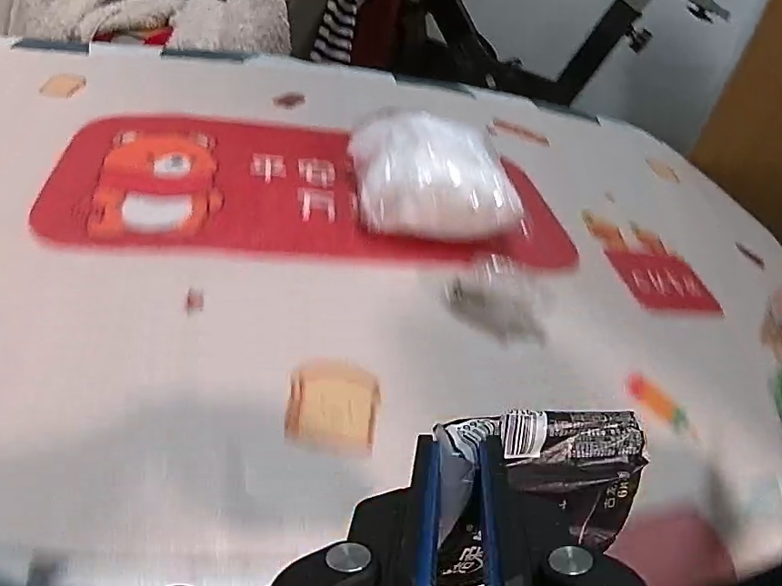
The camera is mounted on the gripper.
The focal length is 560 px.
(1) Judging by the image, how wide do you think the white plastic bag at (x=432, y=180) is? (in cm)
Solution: About 9.8 cm.
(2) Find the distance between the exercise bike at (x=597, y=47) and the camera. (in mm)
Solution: About 1015 mm.
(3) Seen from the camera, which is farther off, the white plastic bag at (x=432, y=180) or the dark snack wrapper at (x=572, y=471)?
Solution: The white plastic bag.
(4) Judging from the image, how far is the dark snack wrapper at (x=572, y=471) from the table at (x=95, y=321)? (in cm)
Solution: About 22.8 cm.
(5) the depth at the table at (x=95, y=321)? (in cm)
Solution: About 23.2 cm.
